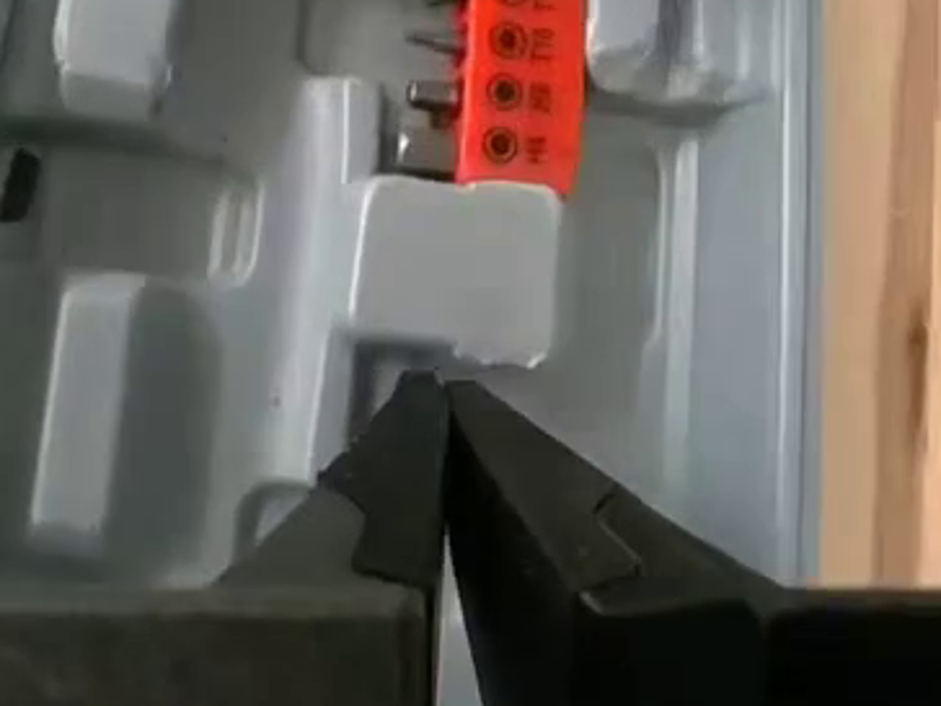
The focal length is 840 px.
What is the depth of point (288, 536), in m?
0.07
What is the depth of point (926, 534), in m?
0.14
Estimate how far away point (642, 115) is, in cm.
12.7
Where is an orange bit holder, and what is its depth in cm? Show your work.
Pixel: (520, 29)
Opposite edges: (462, 15), (583, 27)
Size in the image = sqrt((583 - 462)^2 + (27 - 15)^2) = 122 px
Physical size: about 1.7 cm
Depth = focal length * physical size / size in the image = 840 * 1.7 / 122 = 11.7 cm
